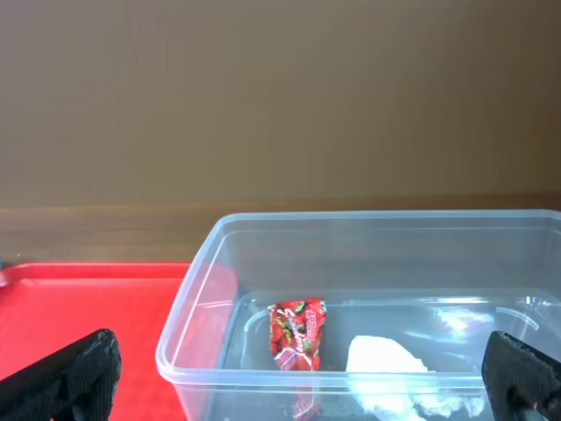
Query: From the camera, how far is the spot at 373,351 in metres?
Result: 0.275 m
Query: What's the 3D distance the spot at 373,351 to the tub located at 182,339 in metres?
Result: 0.137 m
Query: Relative to the spot at 195,228, how far back does the spot at 9,197 sit in metres?
Result: 0.099 m
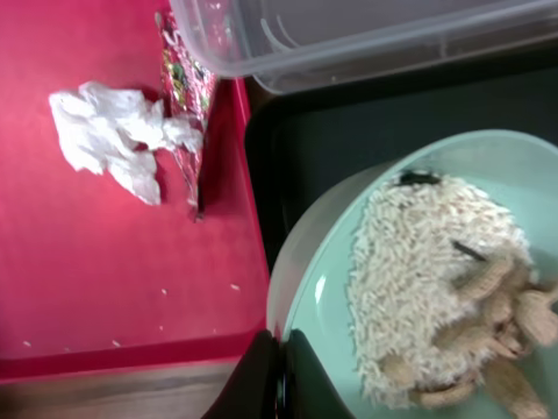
Query: From the camera, how far is the black tray located at 376,139 in metres?
Result: 0.239 m
Query: What's the 3D distance the spot at 285,362 to the black tray located at 376,139 in metres?
Result: 0.184 m
Query: Relative to the spot at 285,362, how far back does the spot at 215,325 sit in metres?
Result: 0.199 m
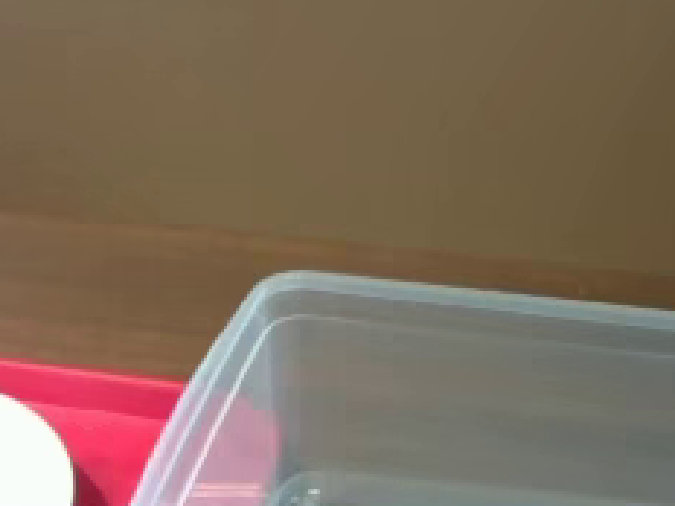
Query: From the camera, how far is the spot at 356,242 in metres?
Result: 0.627 m
Query: What's the 3D distance the spot at 589,271 to the spot at 356,242 in metres?
Result: 0.154 m
